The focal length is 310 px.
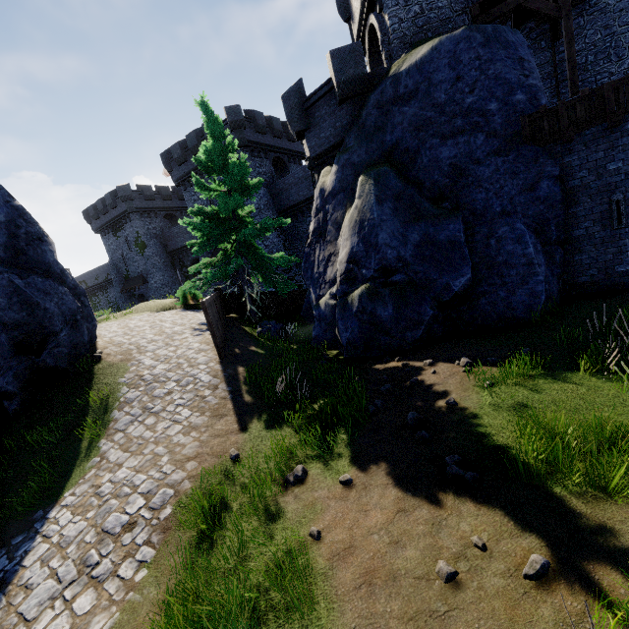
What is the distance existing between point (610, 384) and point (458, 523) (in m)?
3.87

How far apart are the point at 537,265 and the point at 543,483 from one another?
7394 millimetres

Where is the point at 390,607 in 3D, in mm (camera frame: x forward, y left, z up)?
(3223, -780, -3006)

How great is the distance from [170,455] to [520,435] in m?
6.38

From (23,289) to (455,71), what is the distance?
582 inches

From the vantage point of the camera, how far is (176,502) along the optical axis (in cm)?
536

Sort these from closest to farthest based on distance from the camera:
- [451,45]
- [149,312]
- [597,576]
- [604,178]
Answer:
1. [597,576]
2. [604,178]
3. [451,45]
4. [149,312]

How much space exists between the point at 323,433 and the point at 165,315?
1338cm

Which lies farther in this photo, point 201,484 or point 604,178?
point 604,178

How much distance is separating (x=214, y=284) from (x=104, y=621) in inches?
1269

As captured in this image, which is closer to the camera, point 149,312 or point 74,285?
point 74,285

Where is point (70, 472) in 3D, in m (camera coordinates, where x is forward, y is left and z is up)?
(7.02, 5.45, -3.52)

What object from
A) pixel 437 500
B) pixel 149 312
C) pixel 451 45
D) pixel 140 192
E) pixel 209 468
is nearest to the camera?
pixel 437 500

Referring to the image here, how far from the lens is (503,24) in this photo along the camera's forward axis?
39.0 feet

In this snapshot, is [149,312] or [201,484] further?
[149,312]

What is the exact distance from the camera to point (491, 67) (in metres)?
10.3

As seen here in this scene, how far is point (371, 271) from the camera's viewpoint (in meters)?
10.1

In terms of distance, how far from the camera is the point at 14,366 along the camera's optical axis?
8.55 meters

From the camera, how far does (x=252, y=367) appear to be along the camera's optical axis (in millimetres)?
10000

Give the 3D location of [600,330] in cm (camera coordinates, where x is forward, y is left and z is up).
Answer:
(740, -674, -38)

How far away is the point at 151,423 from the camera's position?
25.4ft

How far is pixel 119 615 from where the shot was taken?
390cm

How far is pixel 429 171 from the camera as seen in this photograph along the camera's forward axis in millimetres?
10750
